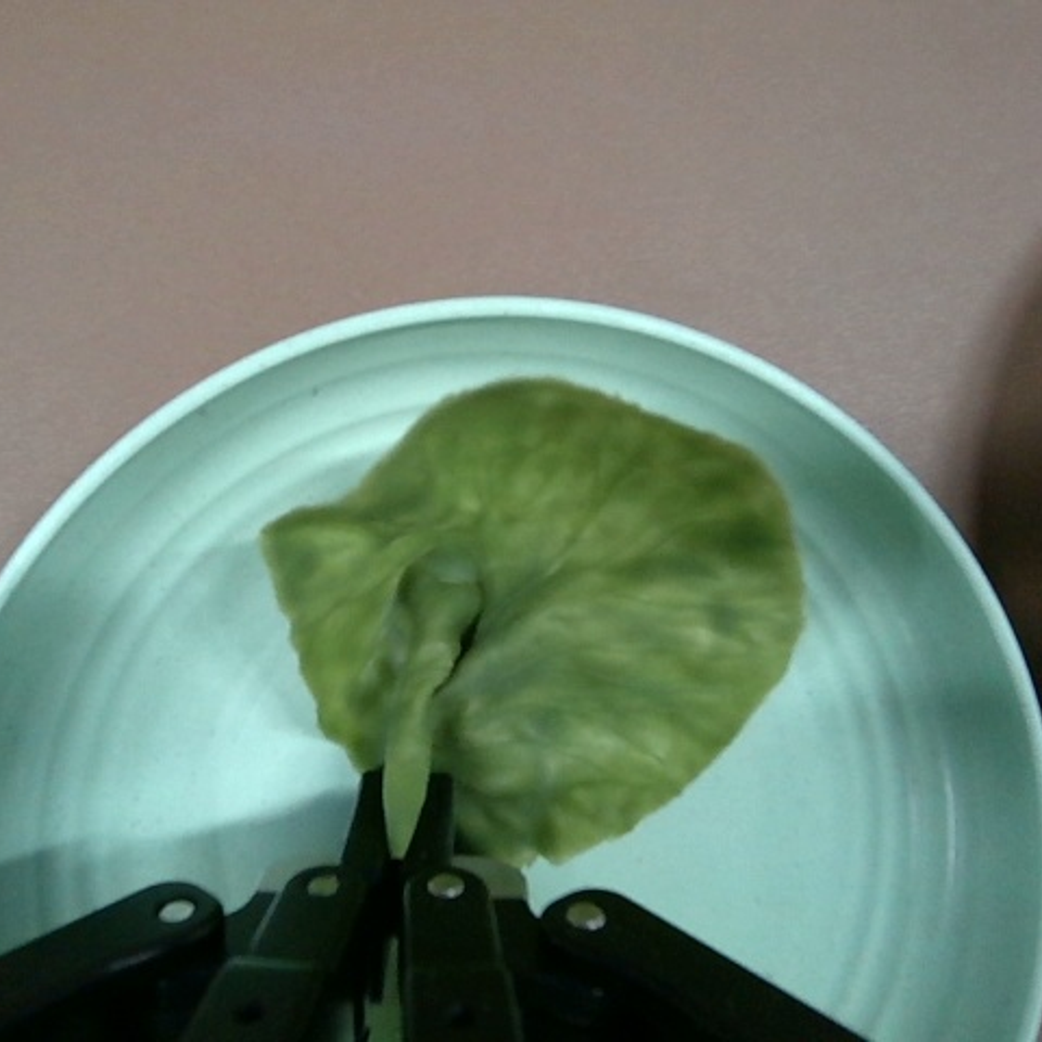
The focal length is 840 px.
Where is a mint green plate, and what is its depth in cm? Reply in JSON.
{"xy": [120, 743], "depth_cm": 15.0}
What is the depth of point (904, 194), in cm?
18.3
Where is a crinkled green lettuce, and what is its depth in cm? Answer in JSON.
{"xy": [545, 608], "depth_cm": 15.6}
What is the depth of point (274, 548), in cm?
14.9
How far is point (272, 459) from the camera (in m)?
0.152
